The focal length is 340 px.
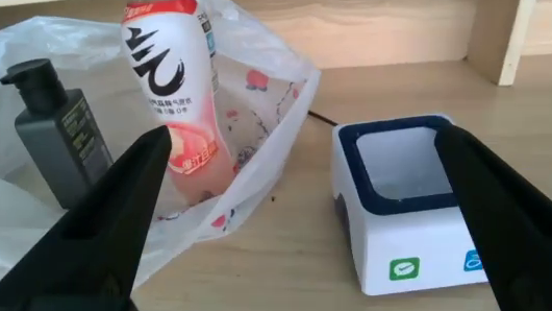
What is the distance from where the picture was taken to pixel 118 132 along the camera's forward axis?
41.8cm

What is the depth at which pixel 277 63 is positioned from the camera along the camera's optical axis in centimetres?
34.7

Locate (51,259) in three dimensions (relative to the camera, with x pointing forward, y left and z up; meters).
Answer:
(0.068, 0.044, -0.020)

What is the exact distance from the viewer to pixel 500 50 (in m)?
0.445

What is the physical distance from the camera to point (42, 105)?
0.936 ft

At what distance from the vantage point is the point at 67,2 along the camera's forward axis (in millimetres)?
493

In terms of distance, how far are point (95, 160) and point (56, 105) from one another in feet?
0.206

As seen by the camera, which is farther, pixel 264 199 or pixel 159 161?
pixel 264 199

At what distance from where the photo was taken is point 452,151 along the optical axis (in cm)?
10.9

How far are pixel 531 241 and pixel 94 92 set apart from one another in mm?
425

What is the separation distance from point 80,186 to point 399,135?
11.23 inches

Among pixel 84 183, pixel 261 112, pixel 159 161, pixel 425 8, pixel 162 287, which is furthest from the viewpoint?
pixel 425 8

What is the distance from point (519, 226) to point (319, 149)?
29.9 centimetres

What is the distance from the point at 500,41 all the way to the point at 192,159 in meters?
0.427

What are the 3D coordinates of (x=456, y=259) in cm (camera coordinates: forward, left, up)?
(21.4, -11.3, -6.5)

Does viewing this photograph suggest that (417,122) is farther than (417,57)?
No

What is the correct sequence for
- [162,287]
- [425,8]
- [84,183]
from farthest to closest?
[425,8], [84,183], [162,287]

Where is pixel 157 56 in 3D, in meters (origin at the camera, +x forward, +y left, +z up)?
(0.239, 0.084, 0.070)

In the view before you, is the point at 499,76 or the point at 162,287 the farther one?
the point at 499,76

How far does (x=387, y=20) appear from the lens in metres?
0.512

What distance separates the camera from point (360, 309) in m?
0.228

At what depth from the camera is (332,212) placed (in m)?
0.301

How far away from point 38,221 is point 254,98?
0.785ft
